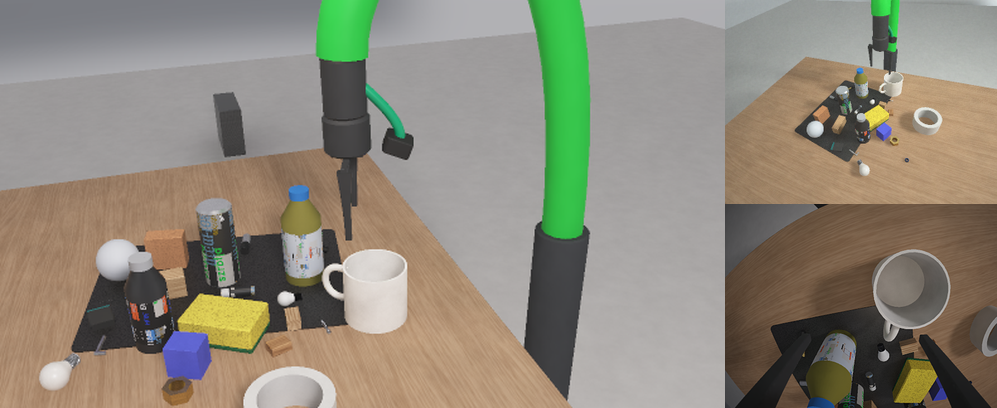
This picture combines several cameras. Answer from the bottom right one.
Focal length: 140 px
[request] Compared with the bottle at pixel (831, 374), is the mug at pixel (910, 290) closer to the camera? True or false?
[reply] False
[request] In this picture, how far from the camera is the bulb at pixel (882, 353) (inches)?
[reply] 9.7 inches
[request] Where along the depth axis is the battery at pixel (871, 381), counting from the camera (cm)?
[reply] 27.3 centimeters
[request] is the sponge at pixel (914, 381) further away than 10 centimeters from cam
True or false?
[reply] True
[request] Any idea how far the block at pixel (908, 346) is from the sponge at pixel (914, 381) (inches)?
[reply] 3.0 inches
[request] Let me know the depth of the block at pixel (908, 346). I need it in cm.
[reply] 24.0 centimeters
